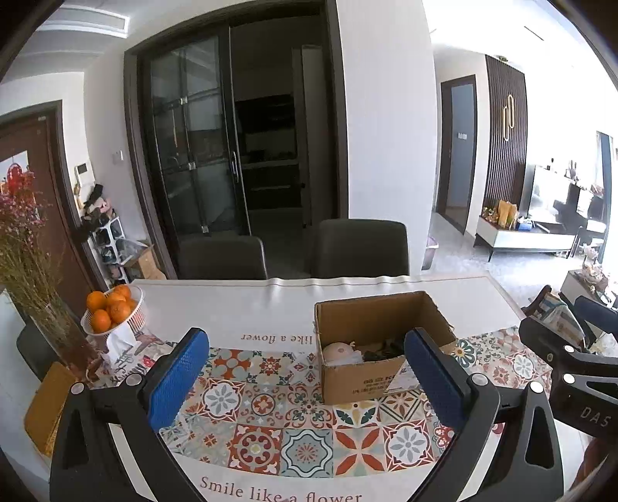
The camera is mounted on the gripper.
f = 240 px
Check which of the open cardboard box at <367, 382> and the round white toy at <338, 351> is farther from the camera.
the round white toy

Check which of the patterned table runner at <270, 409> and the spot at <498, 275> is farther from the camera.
the spot at <498, 275>

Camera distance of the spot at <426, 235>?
~1.580 meters

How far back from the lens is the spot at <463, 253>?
~2.260 meters

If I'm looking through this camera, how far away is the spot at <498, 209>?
~1.964 meters

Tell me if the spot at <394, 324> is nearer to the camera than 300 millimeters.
nope

